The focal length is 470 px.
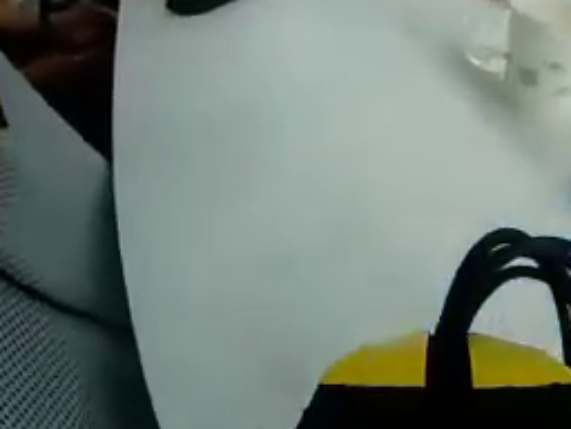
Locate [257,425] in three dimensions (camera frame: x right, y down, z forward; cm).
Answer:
(-2.0, 9.8, 20.8)

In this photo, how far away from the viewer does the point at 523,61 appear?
285 mm

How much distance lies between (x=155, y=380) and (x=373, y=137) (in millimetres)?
211

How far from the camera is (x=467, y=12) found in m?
0.416

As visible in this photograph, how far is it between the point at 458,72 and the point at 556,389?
33.1 cm

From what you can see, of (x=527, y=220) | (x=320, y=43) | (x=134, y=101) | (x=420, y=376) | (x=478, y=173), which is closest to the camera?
(x=420, y=376)

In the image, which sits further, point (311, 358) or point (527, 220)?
point (527, 220)

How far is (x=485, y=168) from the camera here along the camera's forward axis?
28.7 cm

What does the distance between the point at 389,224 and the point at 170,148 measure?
0.163 meters

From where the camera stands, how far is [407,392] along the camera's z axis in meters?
0.084

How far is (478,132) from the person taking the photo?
30.8cm

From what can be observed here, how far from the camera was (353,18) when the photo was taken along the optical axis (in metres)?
0.421

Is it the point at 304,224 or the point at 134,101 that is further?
the point at 134,101

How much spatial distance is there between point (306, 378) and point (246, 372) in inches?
1.17

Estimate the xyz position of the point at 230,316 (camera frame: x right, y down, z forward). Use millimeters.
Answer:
(-31, 53, 245)

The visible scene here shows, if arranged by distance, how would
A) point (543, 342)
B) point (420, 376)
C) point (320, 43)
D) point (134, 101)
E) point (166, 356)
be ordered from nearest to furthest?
1. point (420, 376)
2. point (543, 342)
3. point (166, 356)
4. point (134, 101)
5. point (320, 43)

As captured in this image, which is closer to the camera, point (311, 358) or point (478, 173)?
point (311, 358)

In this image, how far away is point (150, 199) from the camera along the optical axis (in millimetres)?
301

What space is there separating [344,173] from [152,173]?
132 millimetres

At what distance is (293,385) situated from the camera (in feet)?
0.717

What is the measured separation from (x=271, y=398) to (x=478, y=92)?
27.1cm

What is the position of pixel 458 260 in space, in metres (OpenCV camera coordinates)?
(0.094, 0.027, 0.248)

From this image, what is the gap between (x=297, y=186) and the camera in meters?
0.296
